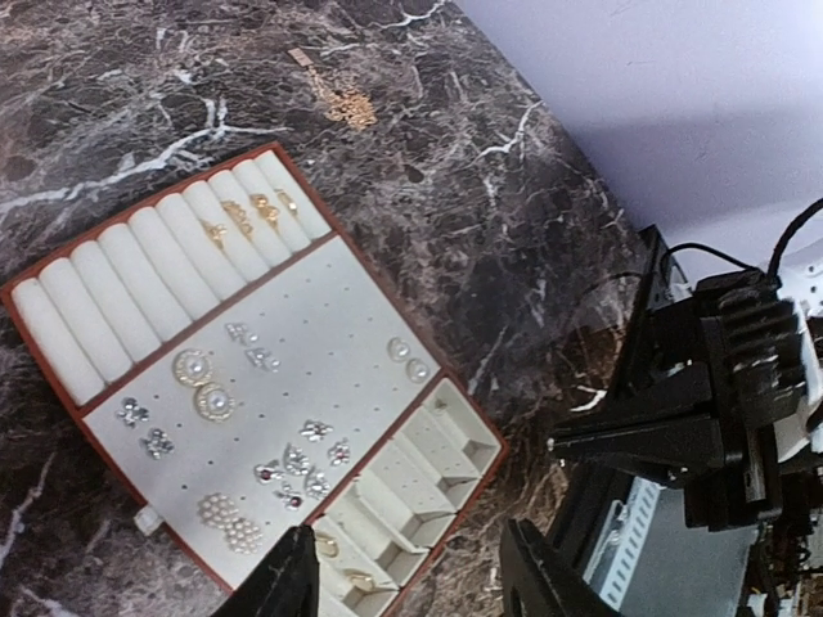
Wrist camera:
> State the lateral offset of the tiny silvery stud @ (313, 429) with respect to the gripper tips. Tell me briefly.
I'd say 4.0 centimetres to the left.
